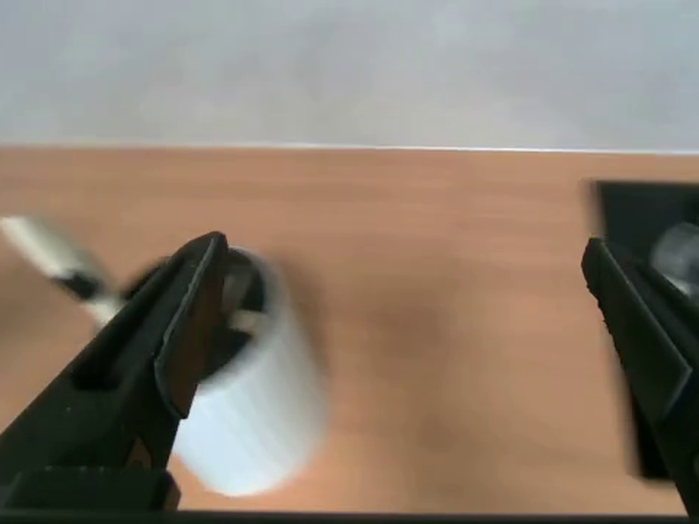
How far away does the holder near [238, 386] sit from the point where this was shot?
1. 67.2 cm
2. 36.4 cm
2

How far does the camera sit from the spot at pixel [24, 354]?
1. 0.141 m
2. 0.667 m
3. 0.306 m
2

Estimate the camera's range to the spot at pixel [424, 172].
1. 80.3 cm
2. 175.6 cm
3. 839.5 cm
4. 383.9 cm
1

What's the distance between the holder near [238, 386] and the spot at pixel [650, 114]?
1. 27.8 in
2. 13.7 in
1

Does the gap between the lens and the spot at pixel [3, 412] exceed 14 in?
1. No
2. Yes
2

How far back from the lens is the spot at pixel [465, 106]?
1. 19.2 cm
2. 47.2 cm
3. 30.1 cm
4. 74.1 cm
4

